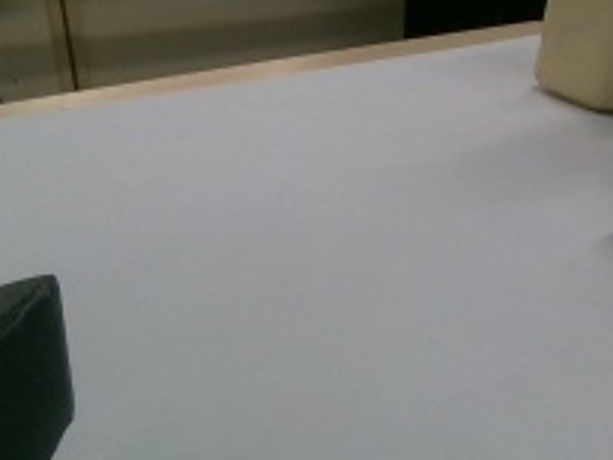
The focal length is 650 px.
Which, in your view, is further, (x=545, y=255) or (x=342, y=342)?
(x=545, y=255)

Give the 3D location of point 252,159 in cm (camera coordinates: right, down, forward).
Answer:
(-3.2, -4.1, 38.3)

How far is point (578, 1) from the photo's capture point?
450 millimetres

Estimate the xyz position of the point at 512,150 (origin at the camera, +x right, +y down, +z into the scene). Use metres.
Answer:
(0.129, -0.049, 0.408)

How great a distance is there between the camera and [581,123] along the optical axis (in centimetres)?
45.1

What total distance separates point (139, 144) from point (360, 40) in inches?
63.80

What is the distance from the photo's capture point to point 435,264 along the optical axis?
0.969 feet

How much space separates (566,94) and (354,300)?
0.298m

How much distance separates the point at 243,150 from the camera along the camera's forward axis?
394mm

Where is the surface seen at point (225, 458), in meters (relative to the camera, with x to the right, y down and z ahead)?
(-0.025, 0.071, 0.198)

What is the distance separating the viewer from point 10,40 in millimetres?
1395

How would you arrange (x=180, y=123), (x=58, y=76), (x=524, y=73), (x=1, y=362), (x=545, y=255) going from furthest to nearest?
(x=58, y=76) → (x=524, y=73) → (x=180, y=123) → (x=545, y=255) → (x=1, y=362)

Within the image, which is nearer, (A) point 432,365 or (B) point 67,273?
(A) point 432,365

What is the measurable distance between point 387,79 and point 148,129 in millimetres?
202

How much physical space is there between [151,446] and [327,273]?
114 millimetres

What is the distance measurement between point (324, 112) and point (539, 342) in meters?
0.251

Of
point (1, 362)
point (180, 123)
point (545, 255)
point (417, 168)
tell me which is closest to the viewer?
point (1, 362)

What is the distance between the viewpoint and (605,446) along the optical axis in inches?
8.12

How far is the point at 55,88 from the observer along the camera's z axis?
1.499 metres

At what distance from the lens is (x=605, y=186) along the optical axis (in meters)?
0.368

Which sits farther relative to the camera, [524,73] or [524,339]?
[524,73]

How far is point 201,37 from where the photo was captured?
1.655 metres

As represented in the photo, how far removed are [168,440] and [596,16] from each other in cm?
39.9
